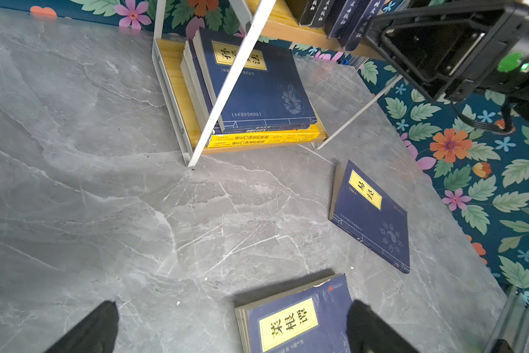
Gripper's leading side when heading for the top navy book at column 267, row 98, camera view: right or left?
A: left
B: right
-> B: right
Which side of the top navy book is its far side from the gripper, right or left, as the camera sees it?
A: right
B: left
-> A: right
